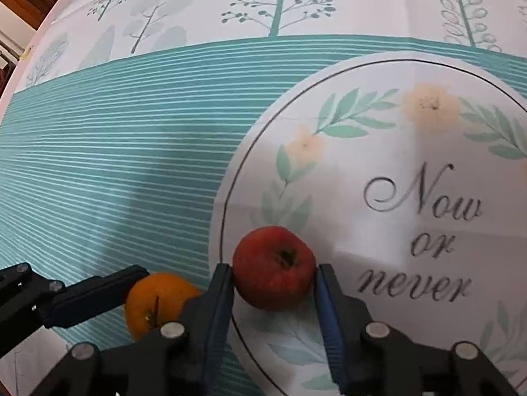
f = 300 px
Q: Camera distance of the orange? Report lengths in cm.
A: 11.8 cm.
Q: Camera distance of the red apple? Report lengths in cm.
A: 10.8 cm.
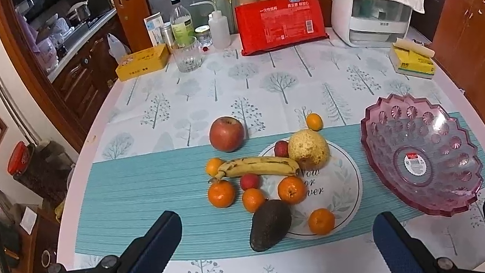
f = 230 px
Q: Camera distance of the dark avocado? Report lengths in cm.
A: 29.8 cm.
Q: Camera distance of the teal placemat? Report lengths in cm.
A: 39.1 cm.
